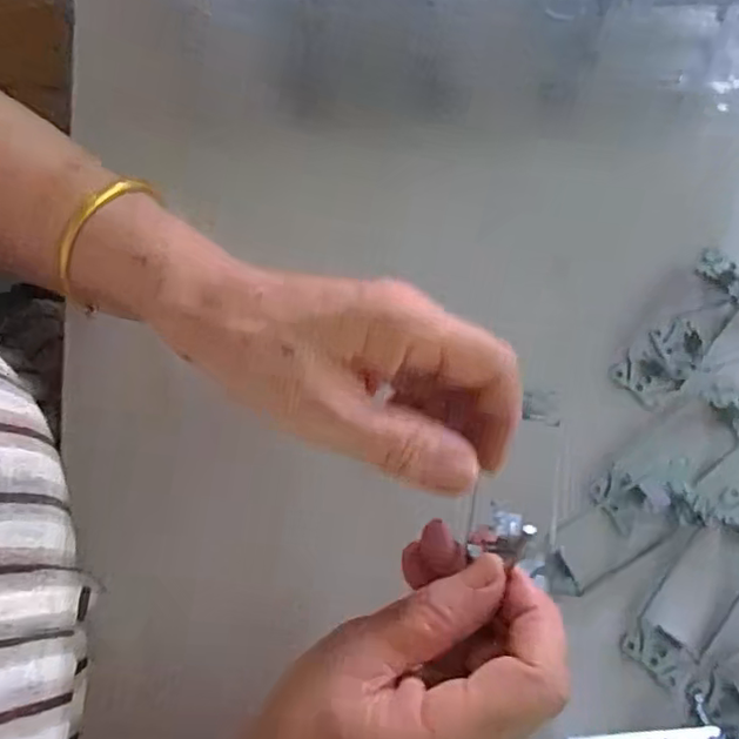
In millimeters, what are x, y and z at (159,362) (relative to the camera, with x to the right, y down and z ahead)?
(-113, -4, 376)

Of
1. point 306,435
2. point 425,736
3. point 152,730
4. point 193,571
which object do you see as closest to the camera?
point 425,736

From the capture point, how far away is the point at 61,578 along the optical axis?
10.14 inches

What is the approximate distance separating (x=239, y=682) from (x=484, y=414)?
7.28 inches

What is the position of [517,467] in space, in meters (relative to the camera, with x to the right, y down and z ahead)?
(0.078, 0.051, 0.360)

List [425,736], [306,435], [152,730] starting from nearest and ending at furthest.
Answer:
[425,736]
[306,435]
[152,730]

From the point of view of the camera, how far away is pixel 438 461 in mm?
259

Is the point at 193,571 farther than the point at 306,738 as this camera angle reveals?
Yes

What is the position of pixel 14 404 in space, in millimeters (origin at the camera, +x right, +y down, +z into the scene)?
(-128, 13, 256)

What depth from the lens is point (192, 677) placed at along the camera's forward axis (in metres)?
0.340

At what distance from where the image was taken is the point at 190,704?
333 mm

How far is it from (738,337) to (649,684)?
19.2 cm

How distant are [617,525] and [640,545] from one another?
1.6 cm

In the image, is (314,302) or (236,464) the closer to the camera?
(314,302)

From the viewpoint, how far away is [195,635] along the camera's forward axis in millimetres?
350

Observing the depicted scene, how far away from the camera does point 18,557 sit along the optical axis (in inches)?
9.35

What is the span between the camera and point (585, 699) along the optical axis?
333mm

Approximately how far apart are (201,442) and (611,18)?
308 millimetres

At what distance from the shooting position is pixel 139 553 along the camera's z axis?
35.9cm

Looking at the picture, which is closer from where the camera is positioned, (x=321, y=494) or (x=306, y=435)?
(x=306, y=435)

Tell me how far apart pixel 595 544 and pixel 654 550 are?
3.2 cm

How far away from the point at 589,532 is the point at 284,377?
0.639 ft

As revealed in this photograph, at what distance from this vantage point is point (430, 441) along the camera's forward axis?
257 mm
